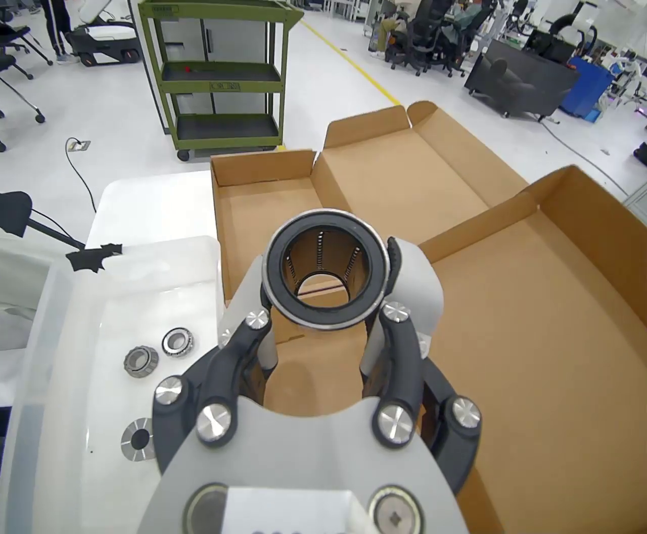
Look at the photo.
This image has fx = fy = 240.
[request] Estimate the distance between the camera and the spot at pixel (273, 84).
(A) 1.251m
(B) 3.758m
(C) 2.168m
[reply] A
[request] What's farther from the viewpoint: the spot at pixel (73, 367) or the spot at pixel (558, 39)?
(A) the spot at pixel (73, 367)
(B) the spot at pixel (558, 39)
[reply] B
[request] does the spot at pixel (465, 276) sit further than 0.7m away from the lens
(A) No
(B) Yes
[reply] A
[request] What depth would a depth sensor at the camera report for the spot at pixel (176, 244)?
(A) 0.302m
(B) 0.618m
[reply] A
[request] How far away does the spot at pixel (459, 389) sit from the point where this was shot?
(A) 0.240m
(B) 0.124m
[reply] A
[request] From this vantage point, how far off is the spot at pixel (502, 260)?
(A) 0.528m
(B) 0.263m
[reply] B
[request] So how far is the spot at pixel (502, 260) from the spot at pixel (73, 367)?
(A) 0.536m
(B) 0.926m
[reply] A
